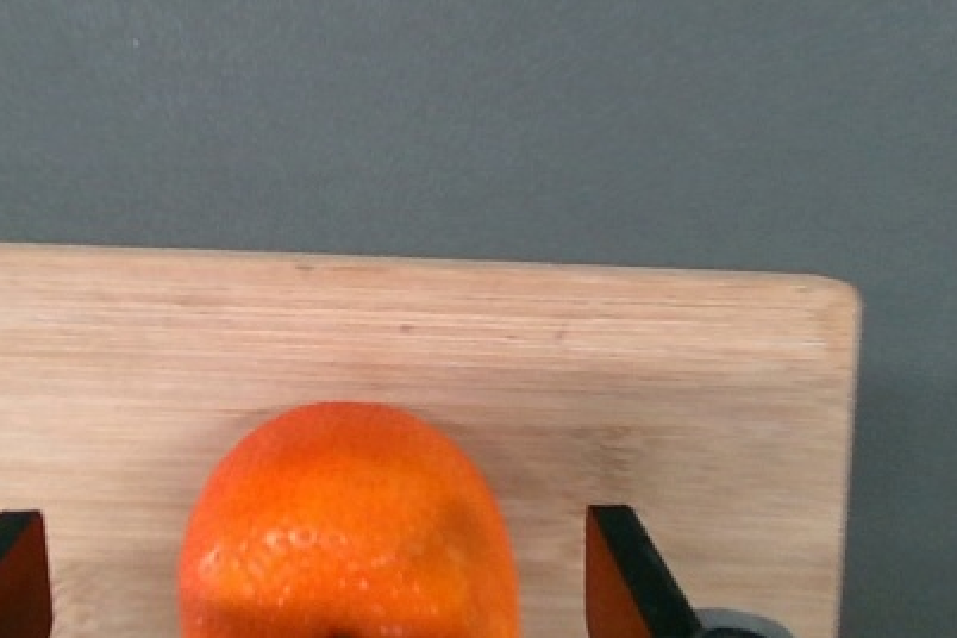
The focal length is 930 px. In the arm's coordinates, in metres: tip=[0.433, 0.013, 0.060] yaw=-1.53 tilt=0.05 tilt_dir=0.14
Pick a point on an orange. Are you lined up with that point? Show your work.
Orange: at (348, 560)
Spot straight below the gripper: (320, 568)
Gap right in the picture ≈ 0.005 m
Gap up in the picture ≈ 0.004 m
Picture right, in the arm's axes = (cos(yaw), sin(yaw)) = (cos(-1.53), sin(-1.53)) = (0.041, -0.999)
Picture up, in the arm's axes = (-sin(yaw), cos(yaw)) = (0.999, 0.041)
Move = gap right × picture right + gap up × picture up = 0.005 × (0.041, -0.999) + 0.004 × (0.999, 0.041) = (0.004, -0.005) m
New position = tip + move = (0.433, 0.013) + (0.004, -0.005) = (0.437, 0.008) m
Distance to move = √(0.004² + (-0.005)²) = 0.006 m
Lined up (within 0.02 m)? 0.006 < 0.02, so yes
